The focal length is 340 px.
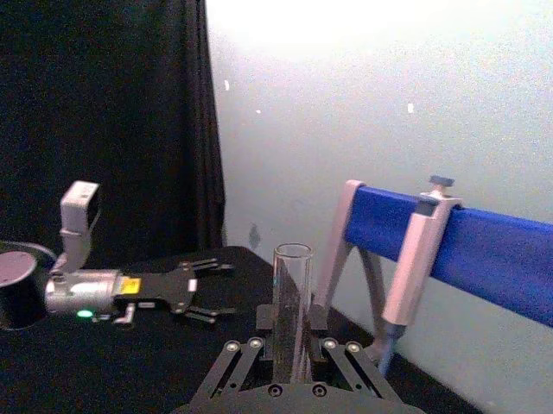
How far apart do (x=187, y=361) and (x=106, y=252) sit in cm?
62.0

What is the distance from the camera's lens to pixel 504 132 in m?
0.357

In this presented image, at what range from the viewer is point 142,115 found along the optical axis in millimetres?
979

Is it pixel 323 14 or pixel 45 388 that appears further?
pixel 323 14

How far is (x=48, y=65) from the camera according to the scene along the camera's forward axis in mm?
846

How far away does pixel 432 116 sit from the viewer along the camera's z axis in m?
0.426

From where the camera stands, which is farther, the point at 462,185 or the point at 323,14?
the point at 323,14

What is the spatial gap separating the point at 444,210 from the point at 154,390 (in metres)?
0.421

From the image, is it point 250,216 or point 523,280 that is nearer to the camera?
point 523,280

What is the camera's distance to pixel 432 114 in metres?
0.426

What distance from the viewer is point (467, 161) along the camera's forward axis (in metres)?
0.396

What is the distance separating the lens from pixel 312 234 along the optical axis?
0.697 metres

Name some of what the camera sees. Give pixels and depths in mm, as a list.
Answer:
- tube (293, 294): 141 mm

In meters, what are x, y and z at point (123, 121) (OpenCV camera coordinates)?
(-0.425, -0.244, 0.956)

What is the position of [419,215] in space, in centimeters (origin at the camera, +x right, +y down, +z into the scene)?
(12.4, 0.7, 29.1)

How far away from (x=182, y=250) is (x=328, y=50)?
2.590 feet

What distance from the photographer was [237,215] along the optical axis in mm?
1028

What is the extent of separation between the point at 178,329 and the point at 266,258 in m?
0.349
